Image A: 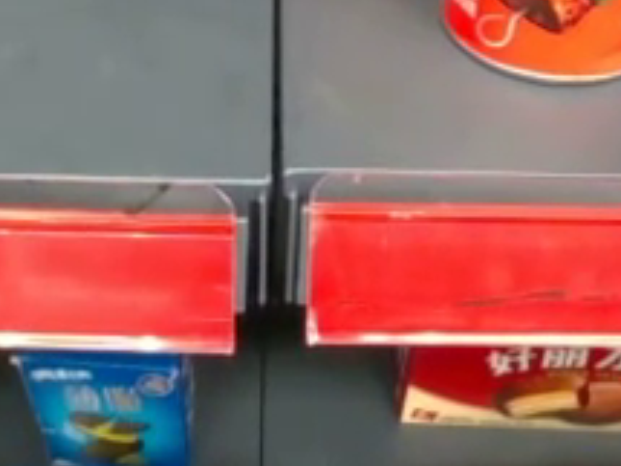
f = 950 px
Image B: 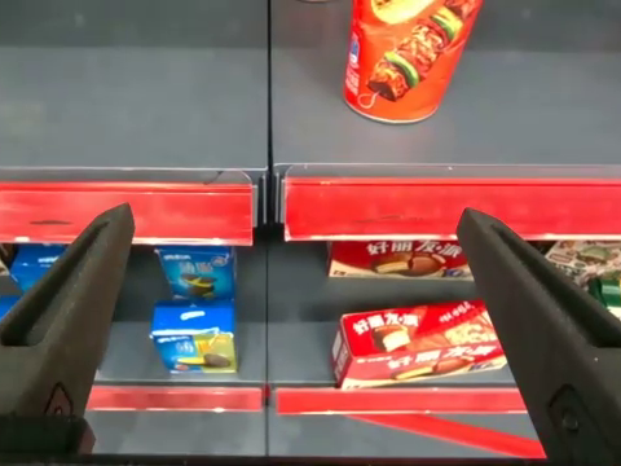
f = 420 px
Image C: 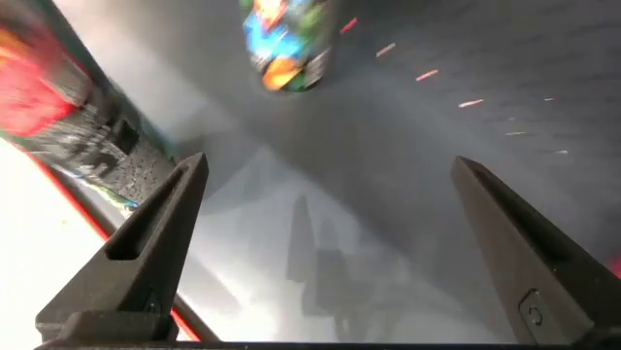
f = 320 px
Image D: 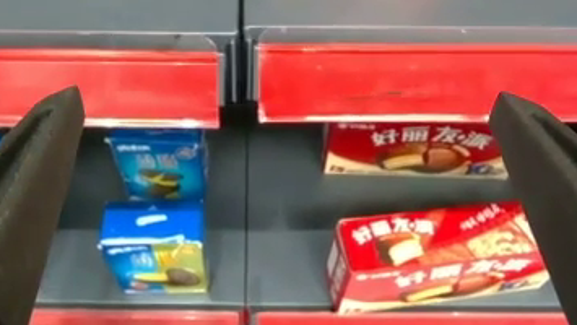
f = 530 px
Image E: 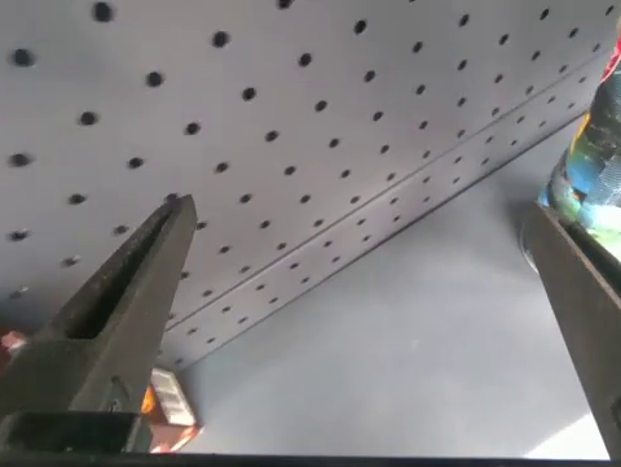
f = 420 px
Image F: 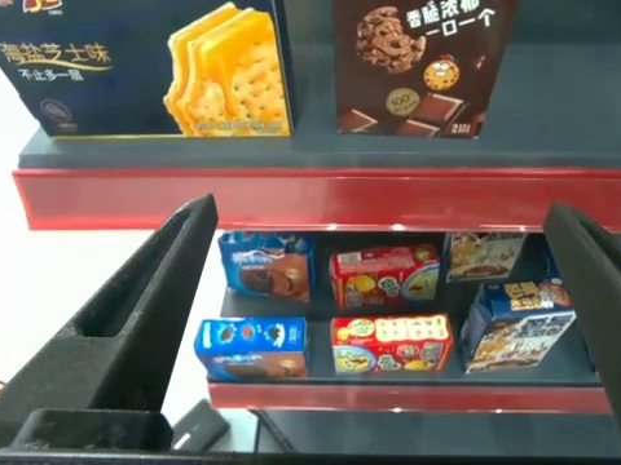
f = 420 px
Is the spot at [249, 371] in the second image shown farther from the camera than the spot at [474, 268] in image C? yes
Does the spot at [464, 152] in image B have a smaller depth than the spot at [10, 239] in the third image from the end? no
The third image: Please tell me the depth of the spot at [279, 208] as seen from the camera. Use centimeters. approximately 28.9 centimetres
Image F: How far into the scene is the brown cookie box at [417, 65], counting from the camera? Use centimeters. approximately 22.8 centimetres
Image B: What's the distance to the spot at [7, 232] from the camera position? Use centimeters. approximately 24.8 centimetres
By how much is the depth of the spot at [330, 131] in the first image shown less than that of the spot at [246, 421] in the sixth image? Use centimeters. 74.1 centimetres
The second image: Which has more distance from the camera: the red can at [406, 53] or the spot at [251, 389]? the spot at [251, 389]
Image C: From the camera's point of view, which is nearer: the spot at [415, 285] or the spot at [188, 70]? the spot at [415, 285]
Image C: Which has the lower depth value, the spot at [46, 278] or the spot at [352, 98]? the spot at [46, 278]
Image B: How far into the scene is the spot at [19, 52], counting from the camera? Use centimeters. approximately 31.4 centimetres
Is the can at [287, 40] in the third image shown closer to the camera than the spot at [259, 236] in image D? yes
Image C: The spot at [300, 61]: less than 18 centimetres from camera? no
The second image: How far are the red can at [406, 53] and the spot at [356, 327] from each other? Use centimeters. approximately 34.3 centimetres
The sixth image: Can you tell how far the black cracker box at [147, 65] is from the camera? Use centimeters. approximately 24.9 centimetres
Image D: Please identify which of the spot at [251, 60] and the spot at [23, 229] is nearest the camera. the spot at [23, 229]
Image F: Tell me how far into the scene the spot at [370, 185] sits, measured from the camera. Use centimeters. approximately 25.9 centimetres
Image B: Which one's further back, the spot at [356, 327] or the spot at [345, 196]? the spot at [356, 327]
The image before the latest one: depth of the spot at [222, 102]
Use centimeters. approximately 15.9 centimetres
